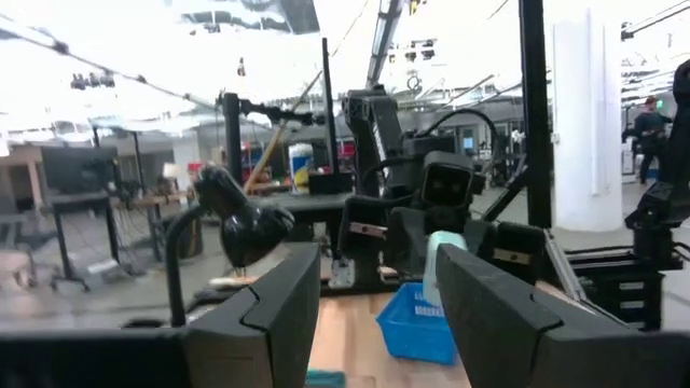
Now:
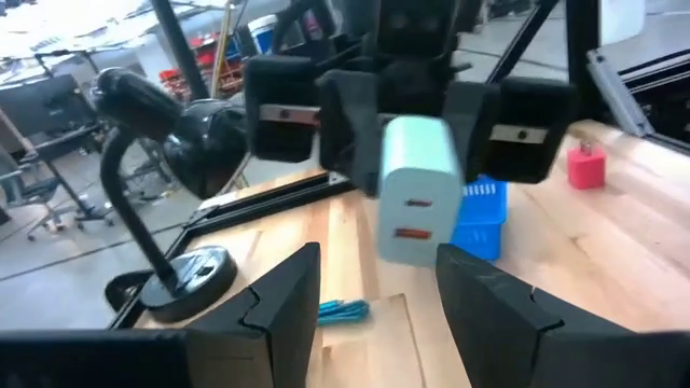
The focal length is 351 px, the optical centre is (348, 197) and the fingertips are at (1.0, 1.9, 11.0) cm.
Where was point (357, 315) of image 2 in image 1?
[336, 382]
